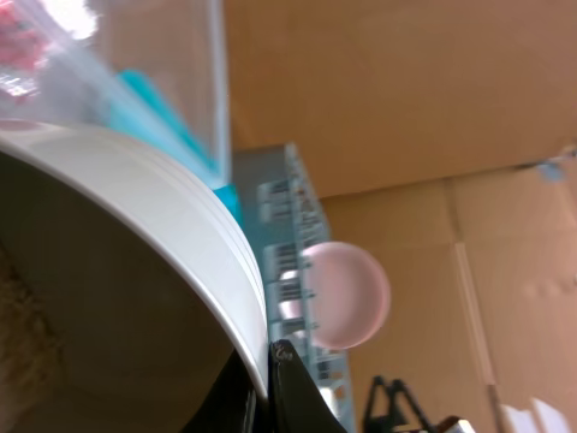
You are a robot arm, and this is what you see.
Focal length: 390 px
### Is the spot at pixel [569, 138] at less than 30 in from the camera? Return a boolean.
false

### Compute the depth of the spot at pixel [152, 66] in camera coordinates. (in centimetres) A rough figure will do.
about 28 cm

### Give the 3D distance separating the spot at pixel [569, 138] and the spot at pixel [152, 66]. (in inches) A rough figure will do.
about 43 in

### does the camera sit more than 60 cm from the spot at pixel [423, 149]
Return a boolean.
true

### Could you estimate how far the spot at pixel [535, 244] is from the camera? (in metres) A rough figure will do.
about 1.08 m

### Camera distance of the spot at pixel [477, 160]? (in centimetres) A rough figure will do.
about 109 cm

